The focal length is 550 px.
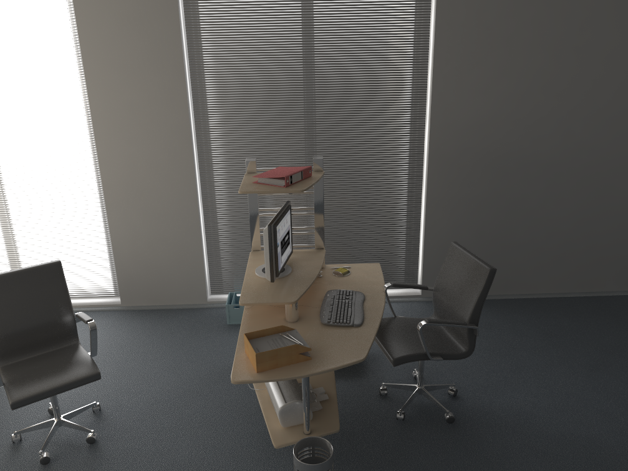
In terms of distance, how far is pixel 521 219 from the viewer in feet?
16.2

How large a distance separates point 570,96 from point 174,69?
10.7 feet

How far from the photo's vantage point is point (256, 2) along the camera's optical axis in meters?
4.34

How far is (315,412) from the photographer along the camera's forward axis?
3268 millimetres

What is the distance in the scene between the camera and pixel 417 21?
174 inches

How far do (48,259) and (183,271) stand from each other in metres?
1.24

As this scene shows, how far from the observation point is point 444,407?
12.2ft

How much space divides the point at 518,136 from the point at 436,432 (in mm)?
2587

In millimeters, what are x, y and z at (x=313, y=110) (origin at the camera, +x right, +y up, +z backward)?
(-5, 1050, -4633)

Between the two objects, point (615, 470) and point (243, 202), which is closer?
point (615, 470)

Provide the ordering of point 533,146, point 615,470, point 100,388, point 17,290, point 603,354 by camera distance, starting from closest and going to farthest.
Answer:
point 615,470, point 17,290, point 100,388, point 603,354, point 533,146

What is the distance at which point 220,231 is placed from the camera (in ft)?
16.4

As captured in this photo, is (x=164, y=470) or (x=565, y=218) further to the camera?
(x=565, y=218)

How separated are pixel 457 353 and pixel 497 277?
6.28 ft

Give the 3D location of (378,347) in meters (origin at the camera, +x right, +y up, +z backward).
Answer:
(0.52, -0.90, -4.44)

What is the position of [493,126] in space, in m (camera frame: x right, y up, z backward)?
(1.51, 0.92, -4.65)

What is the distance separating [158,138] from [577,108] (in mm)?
3507

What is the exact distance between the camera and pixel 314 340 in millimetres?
3171

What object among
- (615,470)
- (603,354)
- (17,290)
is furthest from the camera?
(603,354)

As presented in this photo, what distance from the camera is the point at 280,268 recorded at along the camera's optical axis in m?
3.54

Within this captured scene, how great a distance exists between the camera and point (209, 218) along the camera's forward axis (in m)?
4.94

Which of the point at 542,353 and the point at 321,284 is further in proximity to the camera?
the point at 542,353

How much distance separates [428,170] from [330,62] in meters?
1.23
